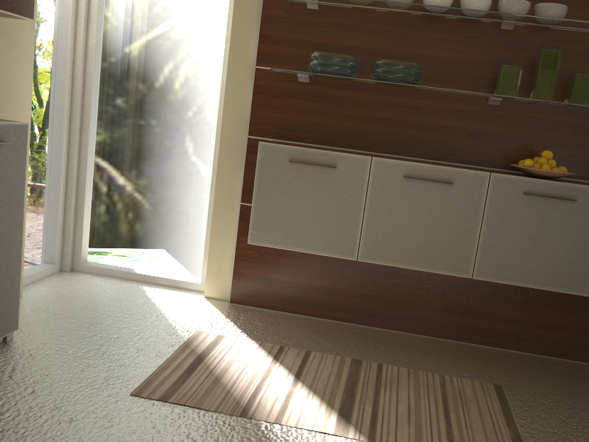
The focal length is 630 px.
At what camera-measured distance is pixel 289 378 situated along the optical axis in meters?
2.91

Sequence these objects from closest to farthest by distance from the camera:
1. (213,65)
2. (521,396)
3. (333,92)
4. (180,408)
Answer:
(180,408) → (521,396) → (333,92) → (213,65)

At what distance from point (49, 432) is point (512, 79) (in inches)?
107

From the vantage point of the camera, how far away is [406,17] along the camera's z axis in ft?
11.5

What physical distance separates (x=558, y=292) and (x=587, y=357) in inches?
16.7

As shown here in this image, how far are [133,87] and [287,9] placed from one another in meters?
1.11

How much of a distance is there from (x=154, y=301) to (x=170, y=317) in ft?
0.94

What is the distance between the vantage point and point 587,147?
11.4 ft

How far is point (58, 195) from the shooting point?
4045 mm

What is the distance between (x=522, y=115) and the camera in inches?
138

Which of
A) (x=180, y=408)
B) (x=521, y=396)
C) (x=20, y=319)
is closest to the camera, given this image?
(x=180, y=408)

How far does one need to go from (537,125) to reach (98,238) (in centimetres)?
281

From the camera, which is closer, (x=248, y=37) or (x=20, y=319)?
(x=20, y=319)

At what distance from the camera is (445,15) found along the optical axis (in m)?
3.45

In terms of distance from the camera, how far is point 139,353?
2.99 meters

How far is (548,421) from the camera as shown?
2796 millimetres

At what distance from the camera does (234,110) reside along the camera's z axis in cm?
379

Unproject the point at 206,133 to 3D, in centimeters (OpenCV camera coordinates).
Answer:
(-55, -55, 396)

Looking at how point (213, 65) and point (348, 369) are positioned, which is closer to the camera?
point (348, 369)

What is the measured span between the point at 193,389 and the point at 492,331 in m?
1.89

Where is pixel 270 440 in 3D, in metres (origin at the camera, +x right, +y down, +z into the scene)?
(-0.09, 0.82, 2.34)

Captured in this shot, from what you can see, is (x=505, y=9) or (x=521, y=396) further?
(x=505, y=9)

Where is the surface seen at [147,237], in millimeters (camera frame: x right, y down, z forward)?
(-957, 107, 4123)
